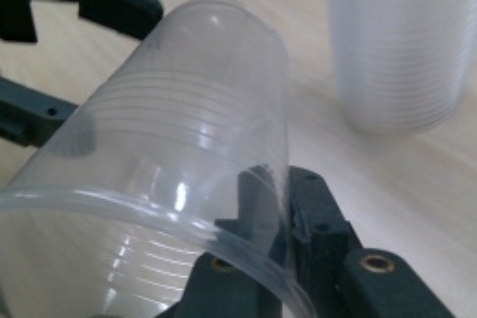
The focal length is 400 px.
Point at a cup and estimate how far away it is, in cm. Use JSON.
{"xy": [408, 0], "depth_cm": 15.6}
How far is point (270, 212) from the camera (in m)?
0.089
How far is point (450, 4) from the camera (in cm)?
15.8
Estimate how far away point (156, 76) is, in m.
0.117
